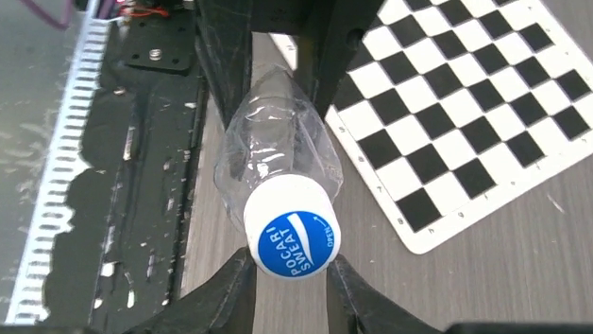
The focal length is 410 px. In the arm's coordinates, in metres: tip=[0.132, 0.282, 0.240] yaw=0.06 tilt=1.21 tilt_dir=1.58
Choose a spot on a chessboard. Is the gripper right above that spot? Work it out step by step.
Chessboard: pixel (475, 103)
Going straight down, the gripper lands at: (290, 259)
Error right in the image ≈ 0.229 m
Error up in the image ≈ 0.229 m
Image right, in the arm's axes = (cos(yaw), sin(yaw)) = (cos(0.06), sin(0.06)) = (0.998, 0.060)
Image up, in the arm's axes = (-sin(yaw), cos(yaw)) = (-0.060, 0.998)
Move = error right × image right + error up × image up = 0.229 × (0.998, 0.060) + 0.229 × (-0.060, 0.998) = (0.215, 0.242) m
Goal = tip + move = (0.132, 0.282) + (0.215, 0.242) = (0.347, 0.524) m
Length of the move = √(0.215² + 0.242²) = 0.324 m
Lined up (within 0.02 m)? 0.324 ≥ 0.02, so no
